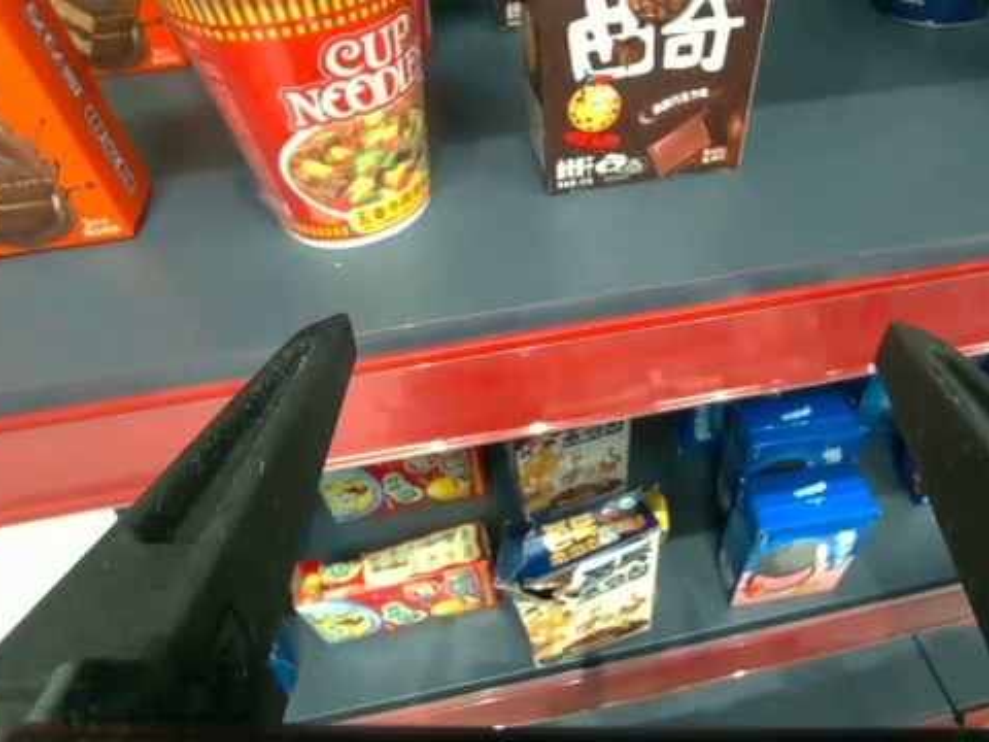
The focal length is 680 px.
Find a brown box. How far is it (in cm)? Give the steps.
Pixel: (641, 64)
Edge pixels: (532, 96), (751, 96)
Apparent span = 751 − 532 = 219 px
Physical span ≈ 9.2 cm
Distance = focal length × physical span / apparent span = 680 × 9.2 / 219 = 28.6 cm
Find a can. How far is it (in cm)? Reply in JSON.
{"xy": [308, 62], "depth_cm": 20.4}
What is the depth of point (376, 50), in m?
0.211
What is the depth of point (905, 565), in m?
0.634
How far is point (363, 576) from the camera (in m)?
0.538
